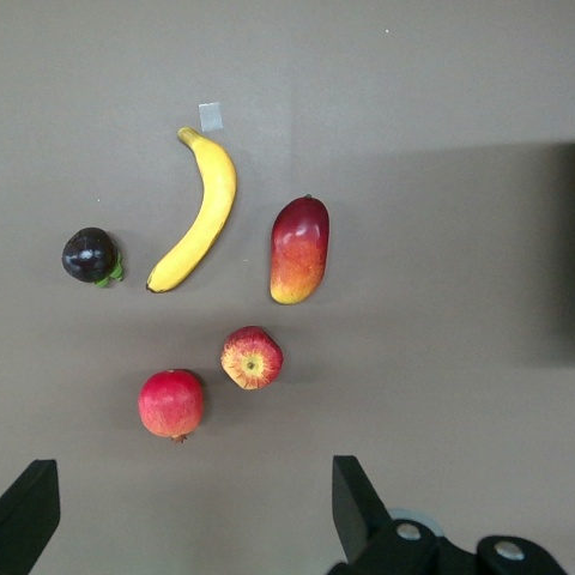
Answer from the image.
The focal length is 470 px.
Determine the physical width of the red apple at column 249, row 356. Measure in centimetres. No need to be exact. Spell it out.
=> seven centimetres
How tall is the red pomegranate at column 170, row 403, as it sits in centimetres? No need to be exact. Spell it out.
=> seven centimetres
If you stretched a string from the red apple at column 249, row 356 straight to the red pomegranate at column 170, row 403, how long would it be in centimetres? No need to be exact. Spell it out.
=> ten centimetres
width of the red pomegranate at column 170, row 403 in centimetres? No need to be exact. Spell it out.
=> seven centimetres
